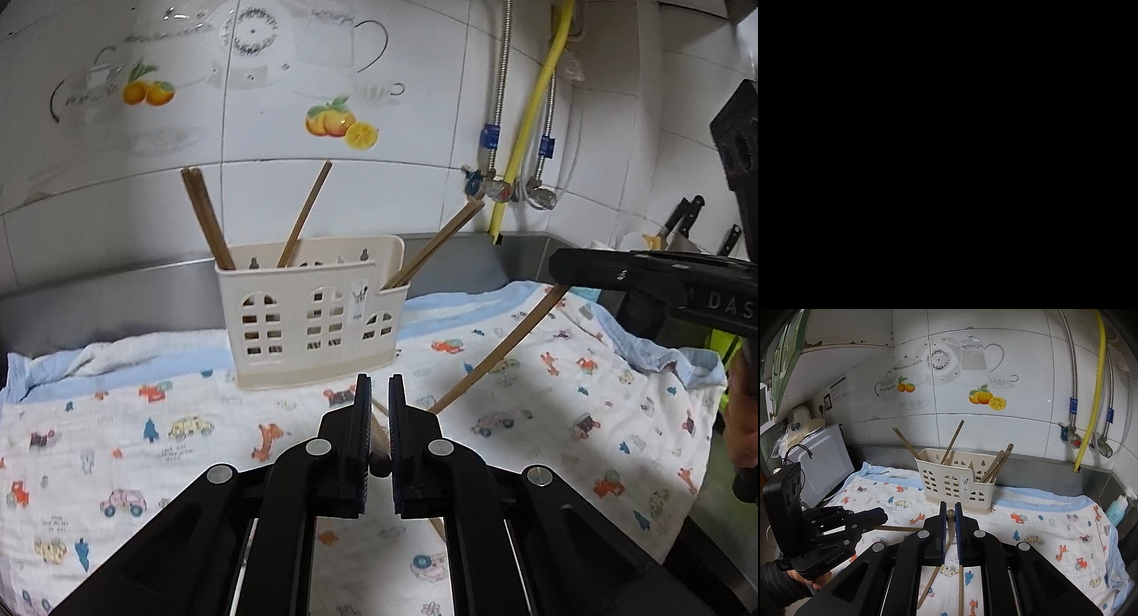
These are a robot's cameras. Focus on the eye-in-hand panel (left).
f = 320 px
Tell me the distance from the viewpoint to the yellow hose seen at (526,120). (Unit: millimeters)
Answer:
Looks like 426 millimeters.
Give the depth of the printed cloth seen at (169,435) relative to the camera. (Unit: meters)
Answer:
Its depth is about 0.247 meters.
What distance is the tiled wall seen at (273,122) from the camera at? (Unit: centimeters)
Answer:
31.5 centimeters from the camera.
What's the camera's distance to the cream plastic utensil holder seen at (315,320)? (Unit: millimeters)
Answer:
Somewhere near 305 millimeters.
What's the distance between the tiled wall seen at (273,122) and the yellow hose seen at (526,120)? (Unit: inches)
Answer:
Best guess: 15.6 inches.
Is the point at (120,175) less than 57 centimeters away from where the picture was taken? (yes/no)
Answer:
Yes.
